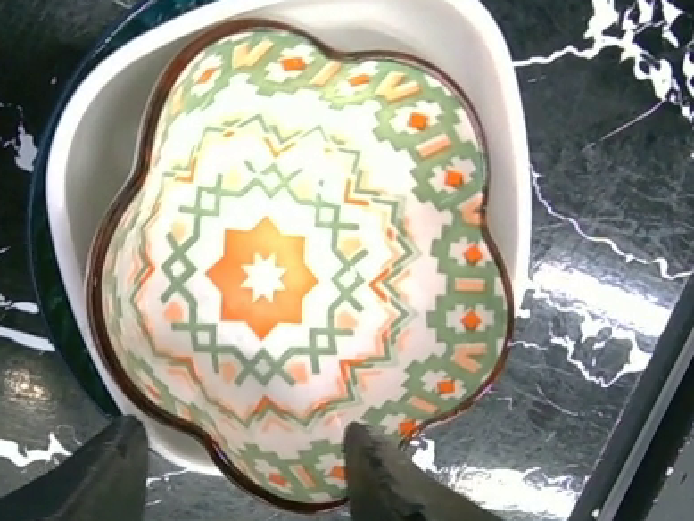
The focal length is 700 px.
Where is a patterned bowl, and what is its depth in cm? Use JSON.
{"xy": [300, 277], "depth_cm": 17.2}
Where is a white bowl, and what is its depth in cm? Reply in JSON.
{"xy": [407, 9], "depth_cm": 13.5}
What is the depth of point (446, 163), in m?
0.160
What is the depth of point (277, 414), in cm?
16.4
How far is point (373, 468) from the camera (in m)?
0.118
